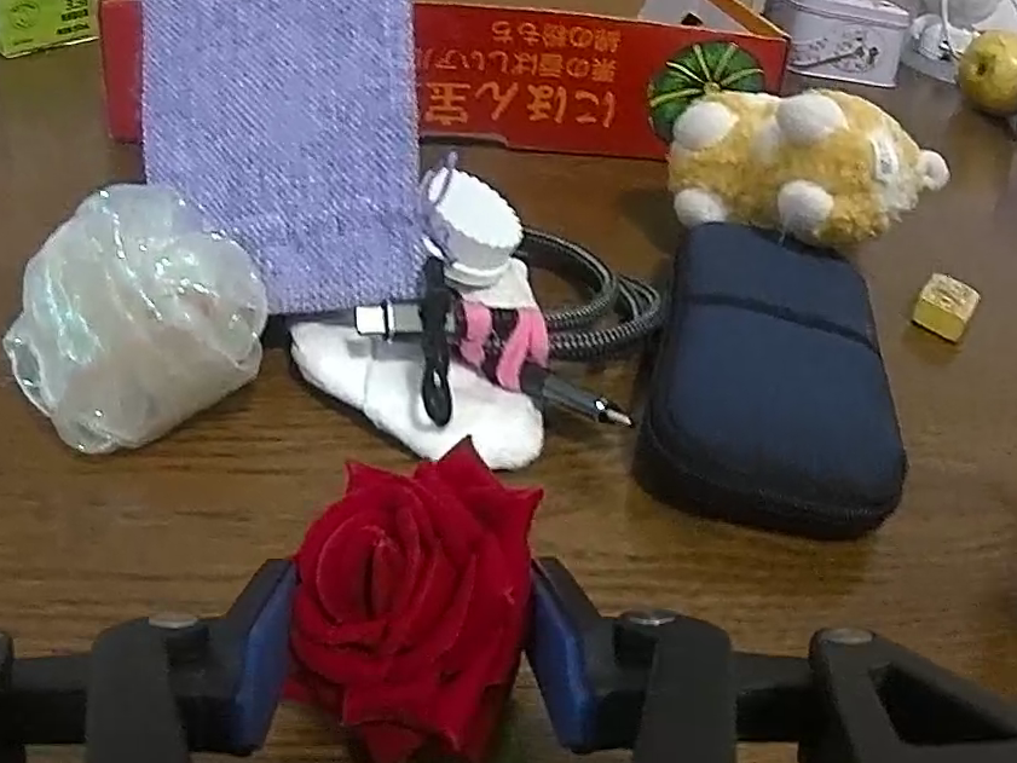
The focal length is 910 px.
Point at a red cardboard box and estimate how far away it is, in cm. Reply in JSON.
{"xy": [543, 46], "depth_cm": 38.5}
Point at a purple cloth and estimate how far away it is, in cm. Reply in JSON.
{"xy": [282, 107], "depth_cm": 25.9}
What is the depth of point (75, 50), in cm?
55.1
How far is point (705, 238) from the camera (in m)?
0.295
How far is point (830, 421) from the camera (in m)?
0.218
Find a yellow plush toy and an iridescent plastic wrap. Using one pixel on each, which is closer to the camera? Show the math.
Yellow plush toy: pixel (813, 166), depth ≈ 27.2 cm
Iridescent plastic wrap: pixel (140, 319), depth ≈ 20.6 cm
Comparison: 20.6 < 27.2
Answer: iridescent plastic wrap
